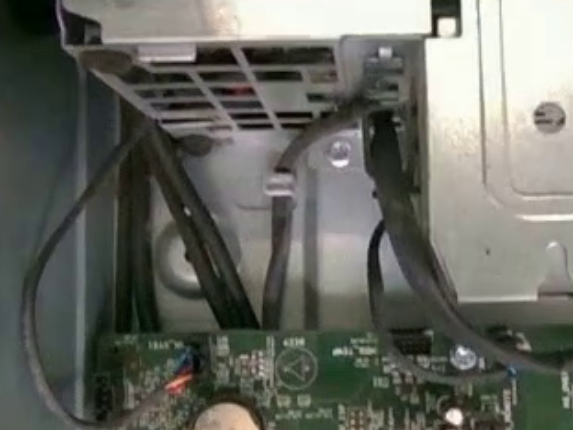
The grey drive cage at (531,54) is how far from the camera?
Depth: 14.0 centimeters.
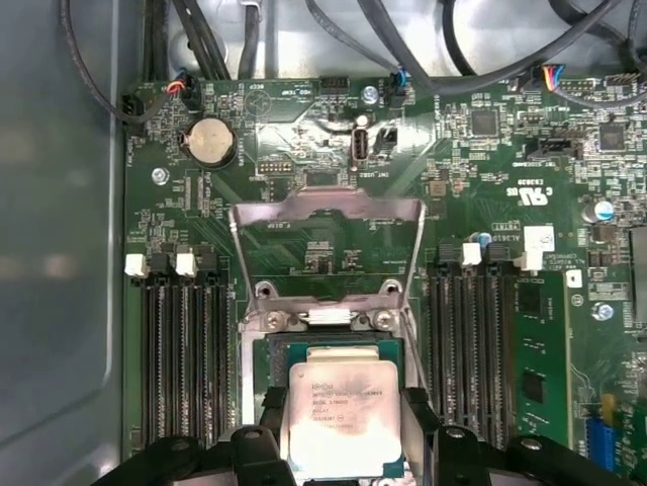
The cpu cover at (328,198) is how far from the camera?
Depth: 17.8 centimeters.
